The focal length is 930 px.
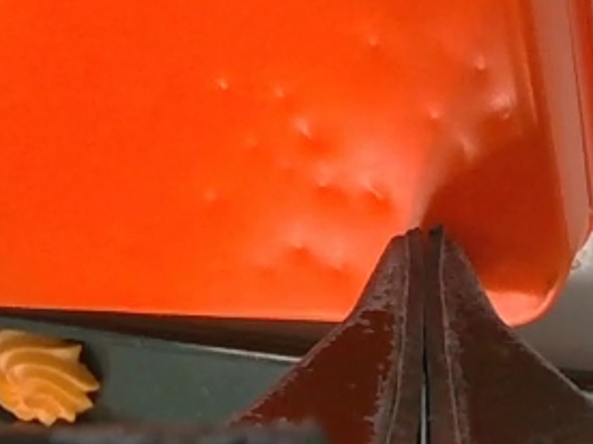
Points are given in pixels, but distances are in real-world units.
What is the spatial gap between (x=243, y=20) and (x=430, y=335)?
6.8 cm

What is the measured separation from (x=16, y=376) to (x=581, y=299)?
0.618ft

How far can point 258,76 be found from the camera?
152mm

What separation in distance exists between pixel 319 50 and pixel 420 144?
22 mm

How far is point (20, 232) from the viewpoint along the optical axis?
0.193m

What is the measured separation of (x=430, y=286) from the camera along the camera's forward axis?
0.118 metres

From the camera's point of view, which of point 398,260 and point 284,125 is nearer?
point 398,260

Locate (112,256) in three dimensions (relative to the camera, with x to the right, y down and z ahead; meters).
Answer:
(-0.034, 0.006, 0.186)

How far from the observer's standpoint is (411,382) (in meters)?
0.089

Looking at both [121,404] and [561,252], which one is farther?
[121,404]

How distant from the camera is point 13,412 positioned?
1.123 feet

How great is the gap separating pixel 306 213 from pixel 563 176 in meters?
0.045

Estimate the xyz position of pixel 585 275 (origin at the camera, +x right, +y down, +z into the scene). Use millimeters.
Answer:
(72, 14, 226)

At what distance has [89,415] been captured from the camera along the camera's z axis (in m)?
0.336

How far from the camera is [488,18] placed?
129 millimetres

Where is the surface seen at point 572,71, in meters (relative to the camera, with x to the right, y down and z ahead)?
(0.044, -0.024, 0.143)

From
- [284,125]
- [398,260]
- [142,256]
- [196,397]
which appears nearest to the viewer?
[398,260]

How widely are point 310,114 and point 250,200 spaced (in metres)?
0.022

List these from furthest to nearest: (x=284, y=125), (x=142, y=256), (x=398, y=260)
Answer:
(x=142, y=256), (x=284, y=125), (x=398, y=260)

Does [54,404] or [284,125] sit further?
[54,404]

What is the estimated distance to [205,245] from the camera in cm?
17.3

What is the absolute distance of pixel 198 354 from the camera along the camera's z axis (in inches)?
11.55

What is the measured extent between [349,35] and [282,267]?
0.046 m
